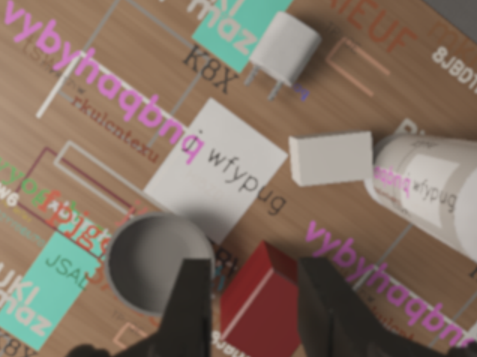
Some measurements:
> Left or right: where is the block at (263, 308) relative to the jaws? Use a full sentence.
Measured against the claw, the block at (263, 308) lies right.
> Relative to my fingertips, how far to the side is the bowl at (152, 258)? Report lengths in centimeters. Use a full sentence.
To line the gripper up with the bowl at (152, 258), it needs to move 6.0 centimeters to the left.
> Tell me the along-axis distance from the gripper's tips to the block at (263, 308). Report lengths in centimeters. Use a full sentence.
The gripper's remaining advance to be level with the block at (263, 308) is 10.4 centimeters.
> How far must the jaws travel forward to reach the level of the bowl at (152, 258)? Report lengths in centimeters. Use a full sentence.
Ignoring sideways offset, the bowl at (152, 258) is ahead of the fingertips along the gripper's pointing direction by 15.1 centimeters.
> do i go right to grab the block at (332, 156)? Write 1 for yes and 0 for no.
1
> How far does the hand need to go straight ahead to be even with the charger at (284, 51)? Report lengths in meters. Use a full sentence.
The approach-axis offset between the TCP and the charger at (284, 51) is 0.138 meters.
